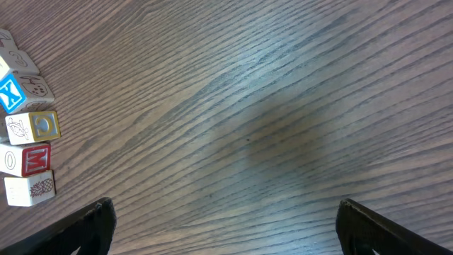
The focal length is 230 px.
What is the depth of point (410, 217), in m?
0.185
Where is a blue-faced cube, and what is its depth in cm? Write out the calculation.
Pixel: (25, 93)
Opposite edges: (27, 75), (27, 111)
Span in pixels = 111 − 75 = 36 px
True span ≈ 3.7 cm
Depth = focal length × true span / span in pixels = 230 × 3.7 / 36 = 23.6 cm
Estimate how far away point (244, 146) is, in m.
0.208
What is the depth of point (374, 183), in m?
0.188
